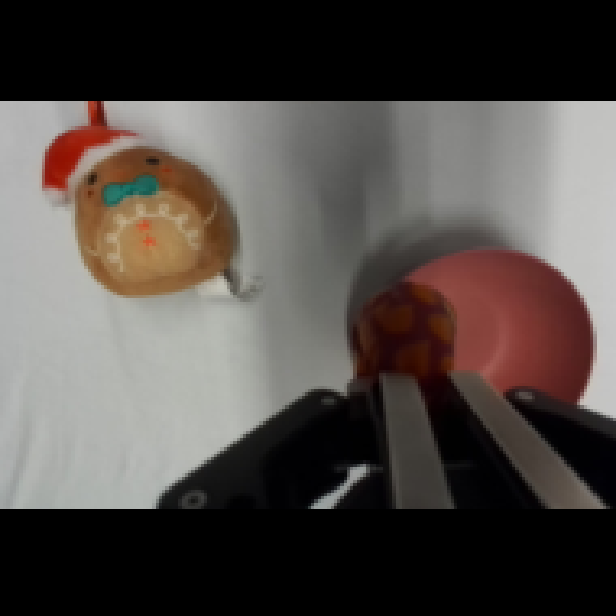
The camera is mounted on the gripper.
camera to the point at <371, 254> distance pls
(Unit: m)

The depth is 0.320 m.

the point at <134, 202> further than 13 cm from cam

yes

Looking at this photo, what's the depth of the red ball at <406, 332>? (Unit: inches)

Somewhere near 4.9 in.

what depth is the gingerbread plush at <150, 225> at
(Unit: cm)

It's about 24.3 cm away.

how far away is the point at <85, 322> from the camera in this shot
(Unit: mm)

The point at <85, 322> sits about 338 mm away.

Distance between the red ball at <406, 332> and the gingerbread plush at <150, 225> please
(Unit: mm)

184 mm

